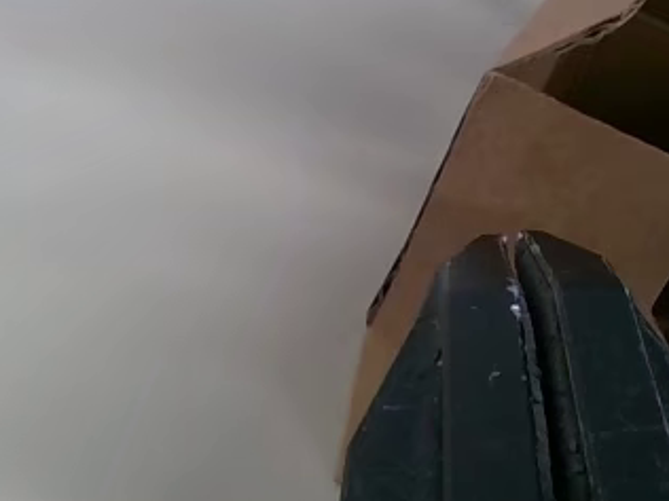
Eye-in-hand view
[request] Camera distance of the surface at (634, 170), in m? No need to be exact. Use a full sentence.
[reply] The z-distance from the camera to the surface at (634, 170) is 0.10 metres.
[request] How much distance lies between the surface at (473, 134) and the surface at (477, 406), point to point, in m? No need to be exact. Use a full sentence.
[reply] The distance separating the surface at (473, 134) and the surface at (477, 406) is roughly 0.05 metres.
[request] Checking: how far is the surface at (456, 237) from my camera right now, in m? No need to be exact. Use a full sentence.
[reply] The surface at (456, 237) has a depth from the camera of 0.11 metres.
[request] I wonder if the surface at (458, 379) is further away from the camera than the surface at (473, 134). (Y/N)
[reply] N
